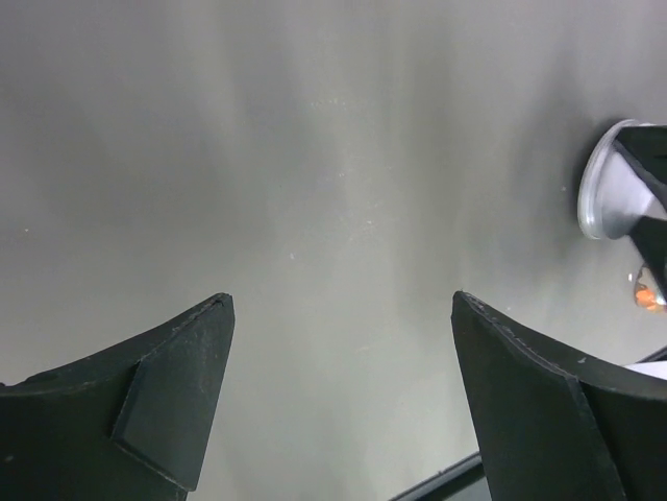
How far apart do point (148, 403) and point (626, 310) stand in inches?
16.69

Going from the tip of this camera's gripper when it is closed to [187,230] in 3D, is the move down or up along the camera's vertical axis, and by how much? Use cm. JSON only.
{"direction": "up", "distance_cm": 2.9}

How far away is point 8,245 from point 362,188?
0.16 metres

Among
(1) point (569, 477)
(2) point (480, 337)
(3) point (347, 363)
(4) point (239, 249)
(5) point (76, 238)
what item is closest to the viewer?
(1) point (569, 477)

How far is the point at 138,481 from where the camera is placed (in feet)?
0.27

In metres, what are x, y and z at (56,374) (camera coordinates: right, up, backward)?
(-0.054, -0.024, -0.077)

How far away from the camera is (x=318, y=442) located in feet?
0.89

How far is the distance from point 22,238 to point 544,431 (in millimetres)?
192

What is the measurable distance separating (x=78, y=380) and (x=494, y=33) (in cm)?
23.8

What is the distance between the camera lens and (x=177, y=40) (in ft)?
0.53

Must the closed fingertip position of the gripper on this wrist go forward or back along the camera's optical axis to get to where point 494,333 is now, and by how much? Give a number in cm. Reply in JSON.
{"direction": "back", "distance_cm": 4.3}

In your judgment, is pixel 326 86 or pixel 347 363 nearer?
pixel 326 86

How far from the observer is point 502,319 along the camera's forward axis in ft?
0.37

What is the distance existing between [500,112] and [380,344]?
0.16 metres

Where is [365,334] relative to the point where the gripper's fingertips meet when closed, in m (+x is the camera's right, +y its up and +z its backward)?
(0.016, -0.033, -0.105)

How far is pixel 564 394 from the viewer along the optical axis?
73 millimetres

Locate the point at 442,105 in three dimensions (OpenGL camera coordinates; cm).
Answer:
(5.6, 7.8, -21.8)

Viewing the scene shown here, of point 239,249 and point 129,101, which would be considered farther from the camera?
point 239,249

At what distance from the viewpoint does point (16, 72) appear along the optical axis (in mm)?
144

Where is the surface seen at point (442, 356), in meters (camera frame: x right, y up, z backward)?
(0.074, -0.076, -0.292)

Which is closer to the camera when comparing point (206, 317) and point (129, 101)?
point (206, 317)

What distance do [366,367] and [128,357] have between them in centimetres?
19.6

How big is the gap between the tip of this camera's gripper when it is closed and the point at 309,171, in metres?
0.08

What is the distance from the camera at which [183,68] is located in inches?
6.47

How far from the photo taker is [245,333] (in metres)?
0.22

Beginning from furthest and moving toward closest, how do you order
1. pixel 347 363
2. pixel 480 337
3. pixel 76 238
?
1. pixel 347 363
2. pixel 76 238
3. pixel 480 337

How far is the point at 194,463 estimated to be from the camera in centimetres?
11.1
